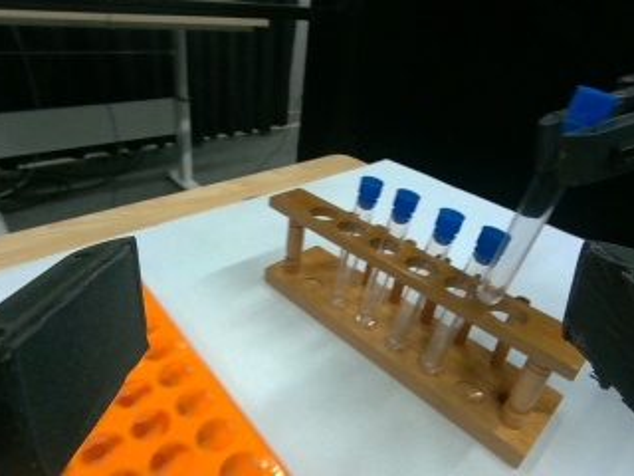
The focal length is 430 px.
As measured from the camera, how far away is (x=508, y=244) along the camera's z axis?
0.777 ft

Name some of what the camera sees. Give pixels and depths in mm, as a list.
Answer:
- tube (528,223): 224 mm
- orange rack (181,417): 211 mm
- wooden rack (409,316): 306 mm

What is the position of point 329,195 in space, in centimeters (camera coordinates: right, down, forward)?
(1.7, -5.6, 56.4)

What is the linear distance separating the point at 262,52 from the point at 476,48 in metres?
1.72

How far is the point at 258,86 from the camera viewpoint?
2.62 m

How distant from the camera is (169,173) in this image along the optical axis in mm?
2038

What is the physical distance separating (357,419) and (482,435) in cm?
7.8

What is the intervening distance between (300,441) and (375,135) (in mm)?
1308

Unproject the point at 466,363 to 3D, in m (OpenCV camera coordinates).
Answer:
(0.108, 0.091, 0.310)

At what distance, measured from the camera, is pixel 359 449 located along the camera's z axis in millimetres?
260

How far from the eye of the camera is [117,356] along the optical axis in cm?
7.8

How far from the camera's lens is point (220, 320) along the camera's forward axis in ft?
1.13

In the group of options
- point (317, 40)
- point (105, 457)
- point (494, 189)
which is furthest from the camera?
point (317, 40)

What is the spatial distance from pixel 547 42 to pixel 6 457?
1.17 m

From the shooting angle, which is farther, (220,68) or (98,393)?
(220,68)

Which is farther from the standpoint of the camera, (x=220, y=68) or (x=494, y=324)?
(x=220, y=68)

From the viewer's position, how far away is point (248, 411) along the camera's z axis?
0.900 feet

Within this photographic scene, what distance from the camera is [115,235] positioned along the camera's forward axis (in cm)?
47.0
